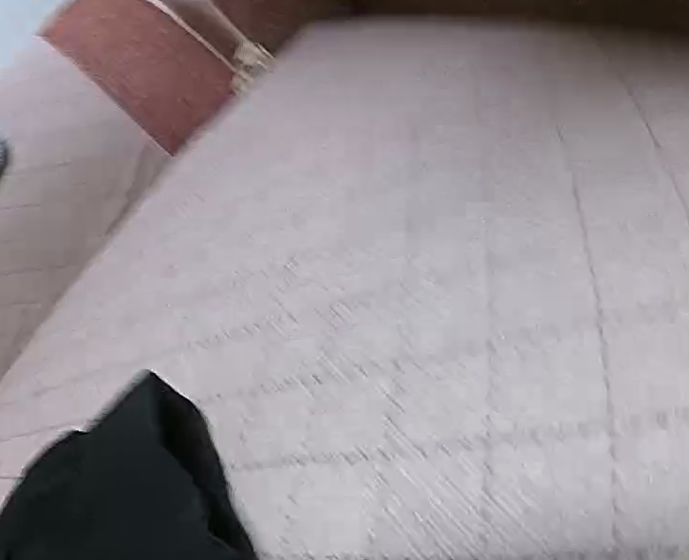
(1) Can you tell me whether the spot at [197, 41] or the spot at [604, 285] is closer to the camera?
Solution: the spot at [604, 285]
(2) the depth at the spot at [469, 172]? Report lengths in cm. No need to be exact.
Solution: around 25 cm
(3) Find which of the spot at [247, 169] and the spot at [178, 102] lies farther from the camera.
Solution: the spot at [178, 102]
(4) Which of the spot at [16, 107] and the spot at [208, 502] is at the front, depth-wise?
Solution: the spot at [208, 502]
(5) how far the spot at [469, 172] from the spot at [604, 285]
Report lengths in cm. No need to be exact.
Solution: around 10 cm
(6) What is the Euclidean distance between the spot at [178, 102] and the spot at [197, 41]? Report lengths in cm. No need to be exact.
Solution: around 7 cm
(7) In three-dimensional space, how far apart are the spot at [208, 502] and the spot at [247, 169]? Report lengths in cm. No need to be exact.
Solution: around 27 cm
